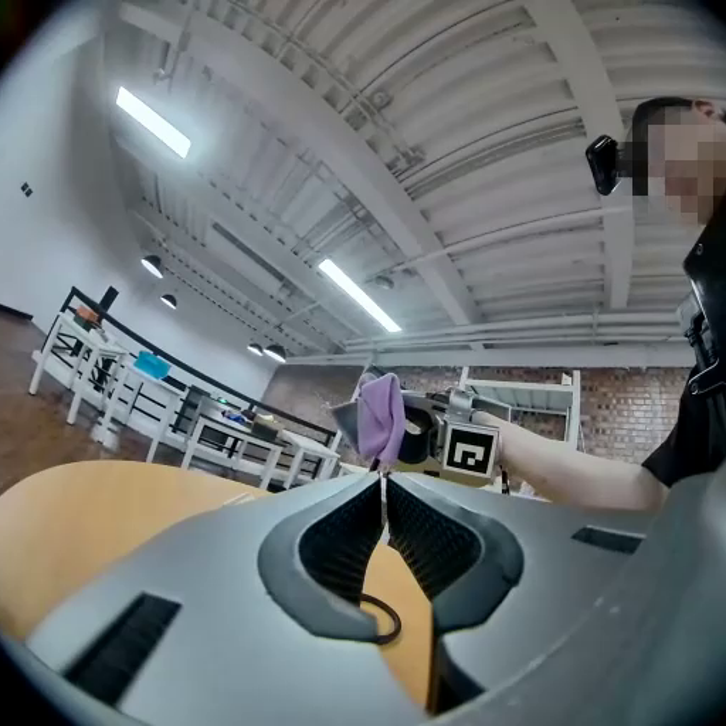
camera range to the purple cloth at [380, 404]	27.0cm
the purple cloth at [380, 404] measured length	10.8cm
